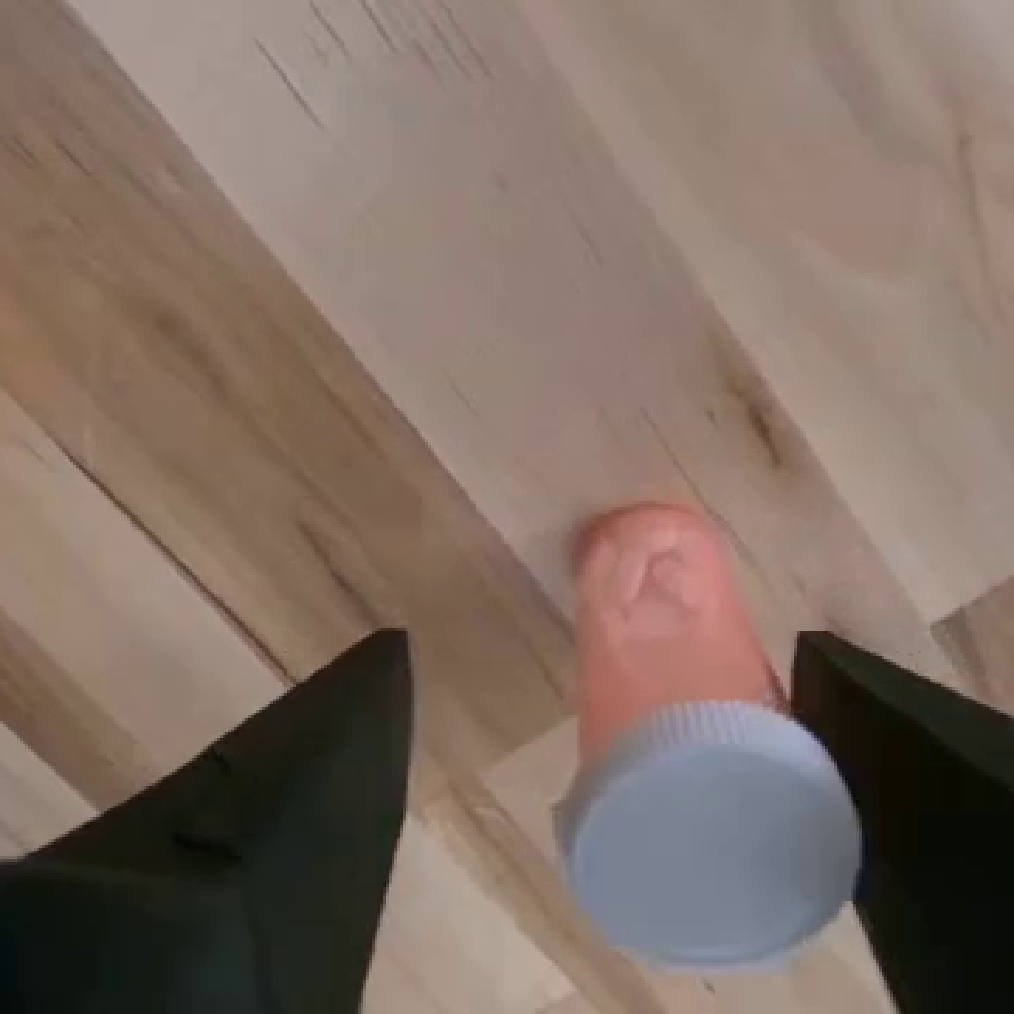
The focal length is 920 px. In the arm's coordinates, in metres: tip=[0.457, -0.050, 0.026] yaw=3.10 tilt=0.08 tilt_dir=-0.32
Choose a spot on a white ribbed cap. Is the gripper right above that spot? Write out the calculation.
White ribbed cap: at (711, 835)
Where the gripper would land: (615, 665)
Offset right in the picture ~ 0.008 m
Offset up in the picture ~ 0.000 m
Picture right, in the arm's axes = (cos(yaw), sin(yaw)) = (cos(3.10), sin(3.10)) = (-0.999, 0.042)
Picture up, in the arm's axes = (-sin(yaw), cos(yaw)) = (-0.042, -0.999)
Move = offset right * picture right + offset up * picture up = 0.008 * (-0.999, 0.042) + 0.000 * (-0.042, -0.999) = (-0.008, 0.000) m
Goal = tip + move = (0.457, -0.050) + (-0.008, 0.000) = (0.449, -0.050) m
Distance to move = sqrt((-0.008)**2 + 0.000**2) = 0.008 m
Lined up (within 0.02 m)? 0.008 < 0.02, so yes
